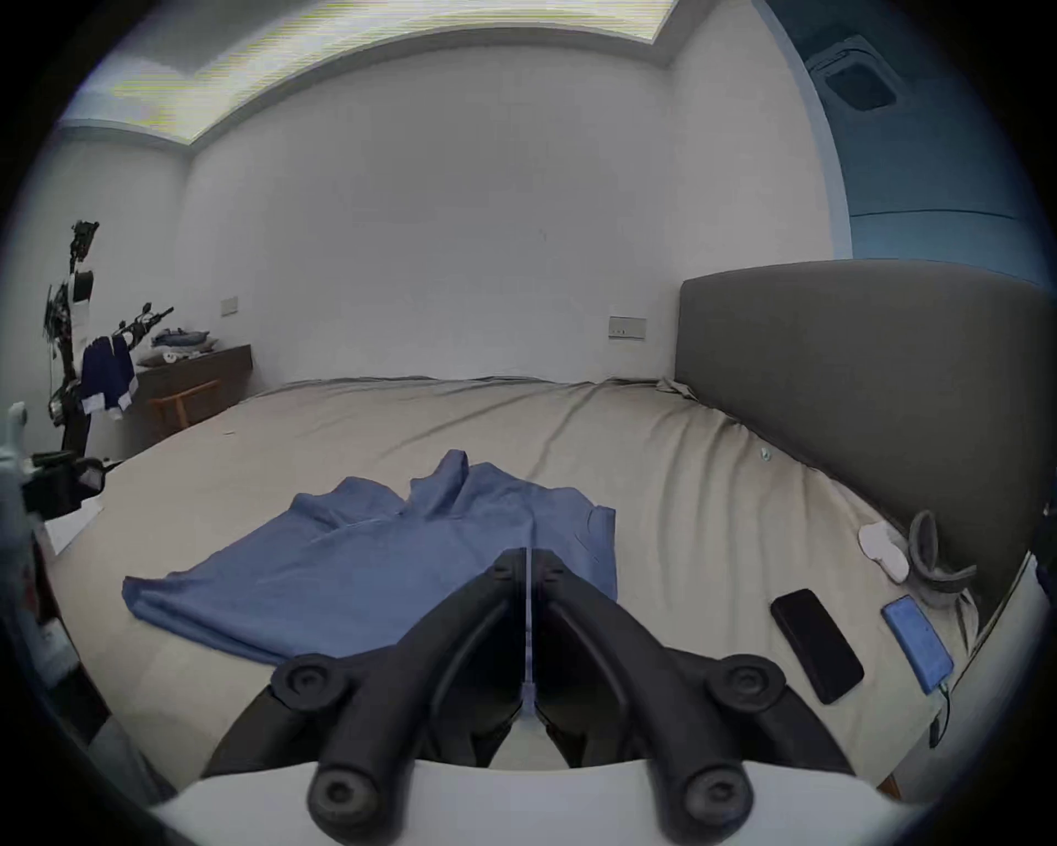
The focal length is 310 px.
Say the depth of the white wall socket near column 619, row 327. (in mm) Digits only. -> 1336
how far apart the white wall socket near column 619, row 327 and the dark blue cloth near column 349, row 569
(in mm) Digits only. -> 1348
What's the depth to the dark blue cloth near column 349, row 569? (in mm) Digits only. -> 308
